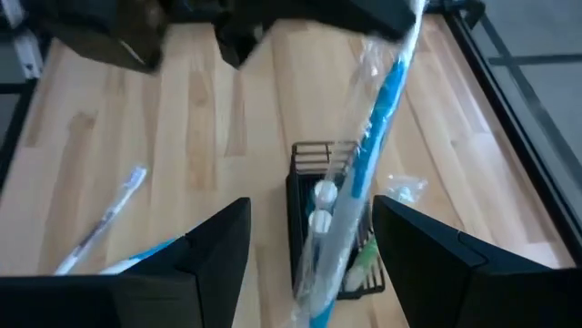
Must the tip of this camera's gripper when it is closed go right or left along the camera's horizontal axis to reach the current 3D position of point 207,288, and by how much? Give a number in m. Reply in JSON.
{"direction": "left", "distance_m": 0.028}

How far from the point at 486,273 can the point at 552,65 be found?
2.274 meters

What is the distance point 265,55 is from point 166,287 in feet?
1.645

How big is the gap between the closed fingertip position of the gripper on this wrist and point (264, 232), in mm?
276

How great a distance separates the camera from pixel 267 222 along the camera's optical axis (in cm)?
37.9

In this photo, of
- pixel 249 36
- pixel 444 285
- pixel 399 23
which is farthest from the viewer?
pixel 249 36

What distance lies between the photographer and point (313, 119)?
453 millimetres

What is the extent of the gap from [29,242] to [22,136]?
0.525 feet

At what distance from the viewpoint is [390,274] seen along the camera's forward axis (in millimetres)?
93

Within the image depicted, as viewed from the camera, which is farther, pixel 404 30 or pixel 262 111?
pixel 262 111

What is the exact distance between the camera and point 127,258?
349 millimetres

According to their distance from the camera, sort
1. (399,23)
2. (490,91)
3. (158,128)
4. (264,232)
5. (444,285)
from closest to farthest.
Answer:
(444,285) → (399,23) → (264,232) → (158,128) → (490,91)

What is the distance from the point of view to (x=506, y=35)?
5.787 ft

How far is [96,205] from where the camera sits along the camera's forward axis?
374 millimetres

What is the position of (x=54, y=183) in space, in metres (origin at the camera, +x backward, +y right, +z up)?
(-0.384, -0.308, -0.029)

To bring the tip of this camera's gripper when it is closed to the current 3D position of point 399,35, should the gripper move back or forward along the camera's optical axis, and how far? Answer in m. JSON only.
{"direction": "forward", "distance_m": 0.021}

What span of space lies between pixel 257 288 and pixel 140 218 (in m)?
0.170

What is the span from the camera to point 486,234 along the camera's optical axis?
387 millimetres

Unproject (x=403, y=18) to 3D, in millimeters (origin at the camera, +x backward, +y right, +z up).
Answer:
(-127, 49, 61)

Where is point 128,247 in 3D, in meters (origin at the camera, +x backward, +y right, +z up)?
(-0.355, -0.193, -0.103)

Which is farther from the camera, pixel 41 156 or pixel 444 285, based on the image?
pixel 41 156

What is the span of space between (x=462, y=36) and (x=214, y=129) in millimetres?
472

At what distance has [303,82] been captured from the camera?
484 millimetres

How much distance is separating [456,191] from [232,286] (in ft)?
1.353

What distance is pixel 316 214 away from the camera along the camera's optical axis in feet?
0.920

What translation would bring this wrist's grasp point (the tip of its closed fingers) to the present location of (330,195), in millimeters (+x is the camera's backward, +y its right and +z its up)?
(-179, 29, -14)

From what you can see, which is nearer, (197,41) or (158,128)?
(158,128)
